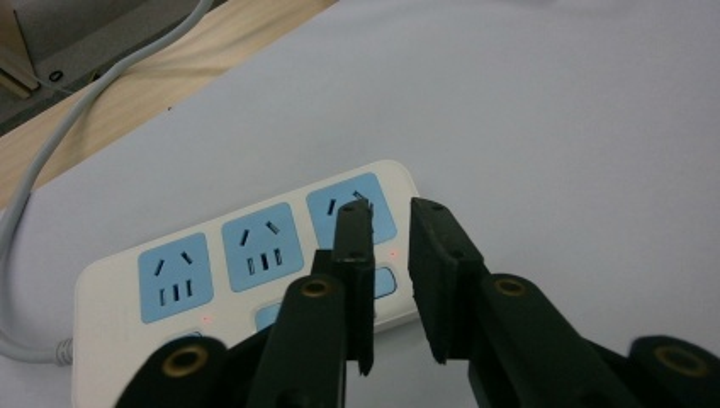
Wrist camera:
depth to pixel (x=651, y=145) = 19.3 cm
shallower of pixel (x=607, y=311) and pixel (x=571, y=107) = pixel (x=607, y=311)
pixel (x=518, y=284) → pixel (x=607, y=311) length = 12.6 cm
